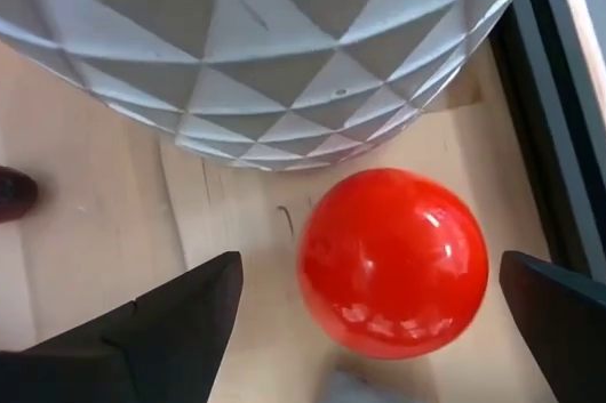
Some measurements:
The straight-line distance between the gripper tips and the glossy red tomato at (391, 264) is 20 mm.
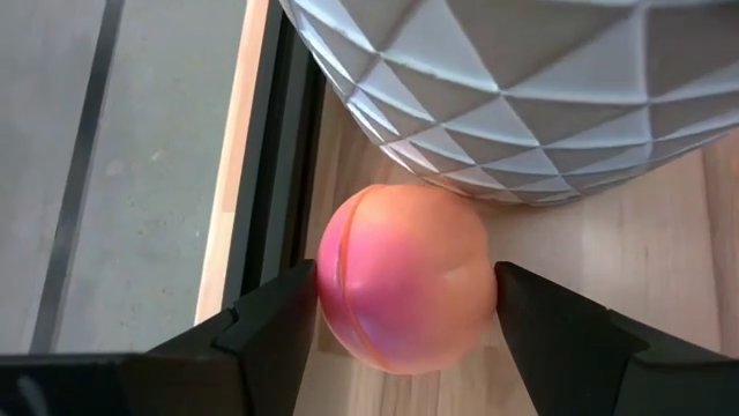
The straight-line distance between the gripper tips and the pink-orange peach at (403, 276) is 17 mm.
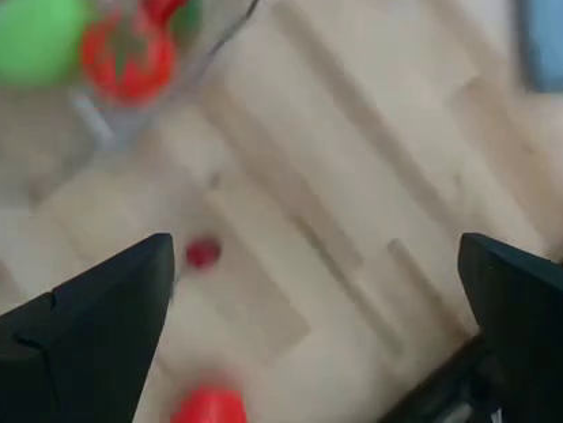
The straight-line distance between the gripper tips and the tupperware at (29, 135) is 263 mm.
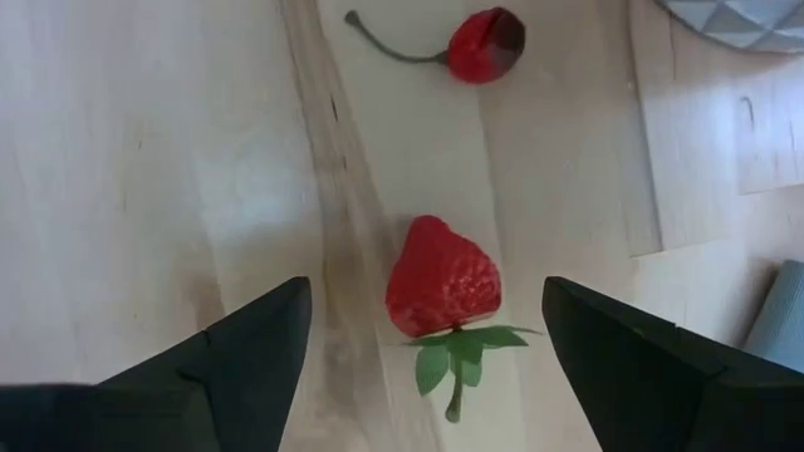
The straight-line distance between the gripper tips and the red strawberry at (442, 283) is 8 mm.
